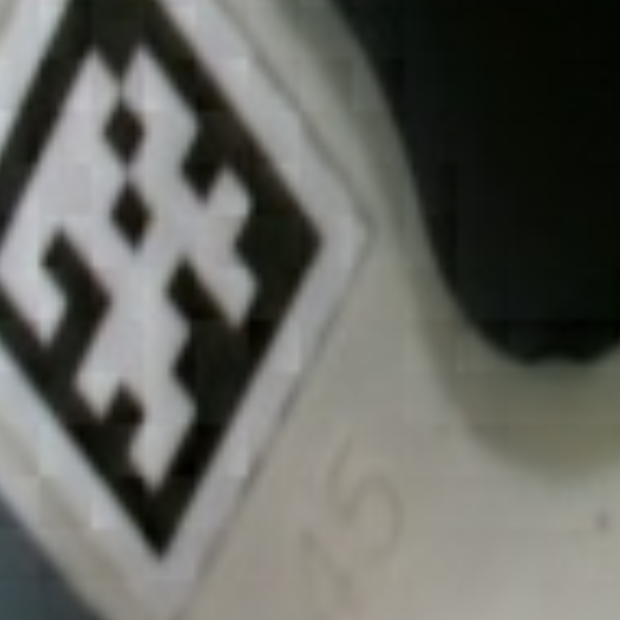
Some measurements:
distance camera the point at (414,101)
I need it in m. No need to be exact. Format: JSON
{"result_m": 0.11}
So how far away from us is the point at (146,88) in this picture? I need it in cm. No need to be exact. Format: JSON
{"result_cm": 8}
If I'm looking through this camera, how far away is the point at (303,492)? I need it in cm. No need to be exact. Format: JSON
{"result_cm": 8}
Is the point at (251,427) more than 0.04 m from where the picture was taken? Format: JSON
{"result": true}
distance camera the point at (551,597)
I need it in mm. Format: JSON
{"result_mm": 78}
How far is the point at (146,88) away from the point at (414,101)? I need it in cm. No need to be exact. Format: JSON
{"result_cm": 4}
